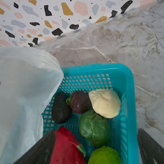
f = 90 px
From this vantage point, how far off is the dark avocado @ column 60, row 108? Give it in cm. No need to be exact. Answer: 26 centimeters.
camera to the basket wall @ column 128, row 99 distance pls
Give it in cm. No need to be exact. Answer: 14 centimeters.
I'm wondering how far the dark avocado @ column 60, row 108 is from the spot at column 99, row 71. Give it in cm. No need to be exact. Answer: 15 centimeters.
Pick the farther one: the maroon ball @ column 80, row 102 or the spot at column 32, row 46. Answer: The spot at column 32, row 46.
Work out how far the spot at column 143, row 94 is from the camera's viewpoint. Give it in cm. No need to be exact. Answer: 22 centimeters.
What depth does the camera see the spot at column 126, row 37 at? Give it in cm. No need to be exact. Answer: 31 centimeters.
